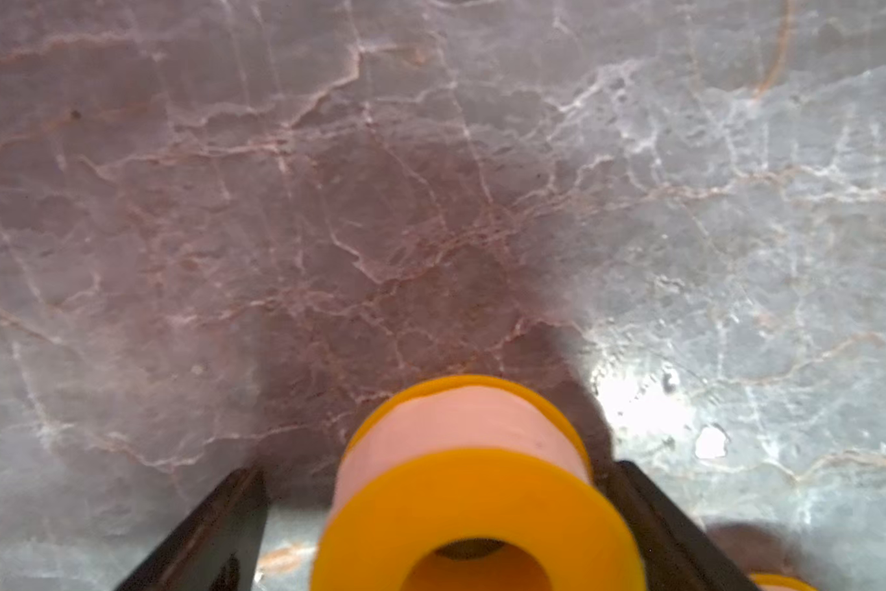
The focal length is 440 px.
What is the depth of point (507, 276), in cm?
8.9
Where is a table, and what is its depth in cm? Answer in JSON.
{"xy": [83, 190], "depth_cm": 8.4}
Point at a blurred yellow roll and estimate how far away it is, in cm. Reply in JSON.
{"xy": [478, 532], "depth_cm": 7.2}
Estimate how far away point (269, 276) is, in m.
0.09
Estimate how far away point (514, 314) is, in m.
0.09
